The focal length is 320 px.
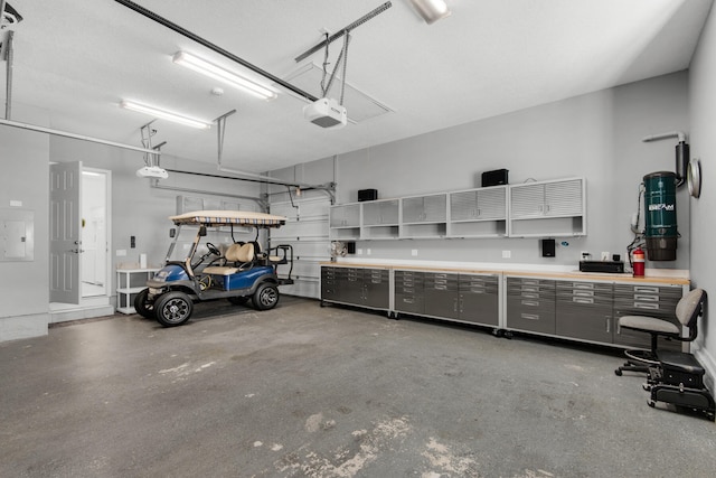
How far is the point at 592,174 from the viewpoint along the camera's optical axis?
183 inches

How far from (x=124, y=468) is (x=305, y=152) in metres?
6.69

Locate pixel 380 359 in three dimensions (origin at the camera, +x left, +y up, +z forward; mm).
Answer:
(-277, -1458, 3887)

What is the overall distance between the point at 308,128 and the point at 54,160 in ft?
16.4

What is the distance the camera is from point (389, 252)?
275 inches

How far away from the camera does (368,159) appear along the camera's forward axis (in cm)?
733

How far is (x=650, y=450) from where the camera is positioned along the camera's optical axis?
2.17 meters

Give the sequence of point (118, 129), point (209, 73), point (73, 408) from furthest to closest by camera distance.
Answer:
point (118, 129) > point (209, 73) > point (73, 408)

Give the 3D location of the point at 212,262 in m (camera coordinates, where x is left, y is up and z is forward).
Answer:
(3.20, -0.51, 7.05)

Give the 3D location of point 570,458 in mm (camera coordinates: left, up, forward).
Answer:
(-1375, -1422, 2088)

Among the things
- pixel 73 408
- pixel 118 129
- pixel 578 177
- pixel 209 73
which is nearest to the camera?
pixel 73 408

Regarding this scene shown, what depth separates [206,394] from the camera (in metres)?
2.98

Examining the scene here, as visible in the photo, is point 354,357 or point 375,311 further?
point 375,311

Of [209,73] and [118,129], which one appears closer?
[209,73]

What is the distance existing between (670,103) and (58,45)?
7.23 meters

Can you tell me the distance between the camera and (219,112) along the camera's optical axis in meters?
5.20

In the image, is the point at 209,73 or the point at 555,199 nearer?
the point at 209,73

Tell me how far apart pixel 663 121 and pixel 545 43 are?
2.16m

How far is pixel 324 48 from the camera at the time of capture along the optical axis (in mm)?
3492

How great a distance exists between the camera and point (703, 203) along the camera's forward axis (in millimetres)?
3119

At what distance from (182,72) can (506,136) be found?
4884 mm

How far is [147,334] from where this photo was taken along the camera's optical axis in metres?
5.01

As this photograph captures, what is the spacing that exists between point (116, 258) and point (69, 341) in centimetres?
275
